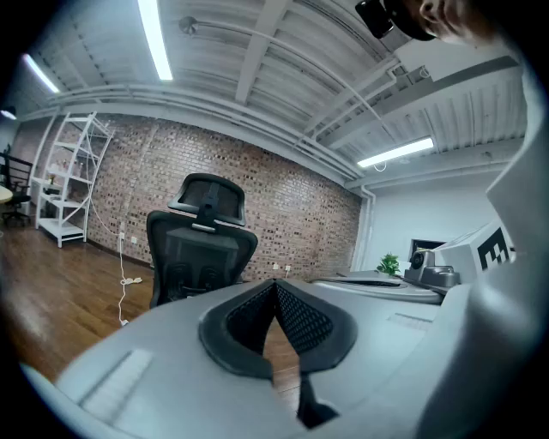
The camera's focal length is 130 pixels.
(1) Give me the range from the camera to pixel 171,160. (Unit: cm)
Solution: 160.1 cm
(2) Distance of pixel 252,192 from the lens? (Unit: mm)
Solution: 2120 mm
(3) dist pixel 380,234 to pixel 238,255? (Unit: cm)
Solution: 322.0 cm
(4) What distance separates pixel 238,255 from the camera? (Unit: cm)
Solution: 60.3 cm
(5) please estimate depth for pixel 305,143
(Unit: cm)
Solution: 211.0 cm
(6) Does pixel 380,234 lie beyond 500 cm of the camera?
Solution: No
